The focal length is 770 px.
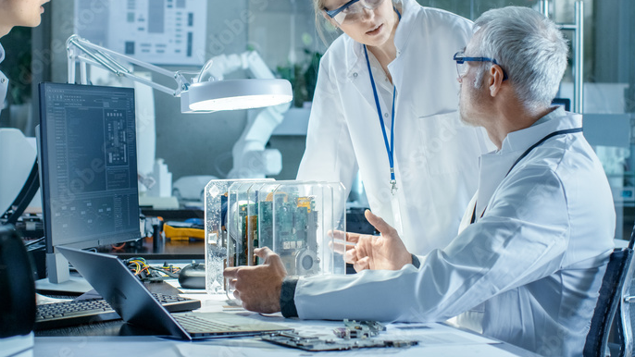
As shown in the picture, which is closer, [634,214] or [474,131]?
[474,131]

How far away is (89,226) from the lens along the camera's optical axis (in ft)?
5.89

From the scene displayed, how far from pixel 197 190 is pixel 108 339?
2541mm

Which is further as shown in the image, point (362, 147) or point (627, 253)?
point (362, 147)

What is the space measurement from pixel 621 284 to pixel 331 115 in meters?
1.21

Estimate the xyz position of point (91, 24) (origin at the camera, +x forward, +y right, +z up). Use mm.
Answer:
(4177, -1241, 845)

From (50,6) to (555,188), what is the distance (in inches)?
137

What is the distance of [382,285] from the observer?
1421 millimetres

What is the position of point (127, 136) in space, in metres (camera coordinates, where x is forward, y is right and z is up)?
(1.93, -0.48, 0.11)

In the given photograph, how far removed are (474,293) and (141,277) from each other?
0.89 meters

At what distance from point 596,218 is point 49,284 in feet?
4.12

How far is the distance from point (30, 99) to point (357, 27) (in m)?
3.56

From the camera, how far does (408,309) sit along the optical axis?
4.62 ft

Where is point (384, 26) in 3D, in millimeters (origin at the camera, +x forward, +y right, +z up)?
(2203, 193, 437)

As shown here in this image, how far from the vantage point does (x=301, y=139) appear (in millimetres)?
4973

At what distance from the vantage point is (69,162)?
5.66 feet

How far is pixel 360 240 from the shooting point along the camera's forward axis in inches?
72.8

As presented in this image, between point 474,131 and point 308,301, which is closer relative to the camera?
point 308,301

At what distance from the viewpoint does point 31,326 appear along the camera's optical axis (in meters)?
1.02

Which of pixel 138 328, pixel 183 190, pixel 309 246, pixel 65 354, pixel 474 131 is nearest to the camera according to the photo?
pixel 65 354

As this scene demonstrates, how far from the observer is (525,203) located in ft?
4.74

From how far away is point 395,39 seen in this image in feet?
7.64

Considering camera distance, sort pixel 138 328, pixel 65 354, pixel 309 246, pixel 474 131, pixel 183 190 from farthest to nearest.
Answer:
pixel 183 190 > pixel 474 131 > pixel 309 246 > pixel 138 328 > pixel 65 354
